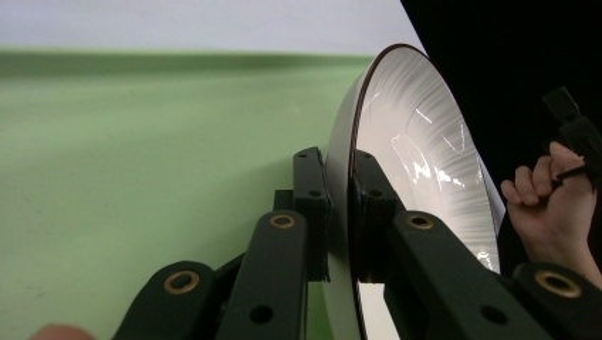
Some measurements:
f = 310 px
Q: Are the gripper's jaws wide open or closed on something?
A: Closed on something
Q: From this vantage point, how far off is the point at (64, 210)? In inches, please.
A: The point at (64, 210) sits about 3.8 in away.
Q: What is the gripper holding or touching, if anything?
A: It is gripping the rim of a white bowl or dish with a dark edge.
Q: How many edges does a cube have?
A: 12 edges
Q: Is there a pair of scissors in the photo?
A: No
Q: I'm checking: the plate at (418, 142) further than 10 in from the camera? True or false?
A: false
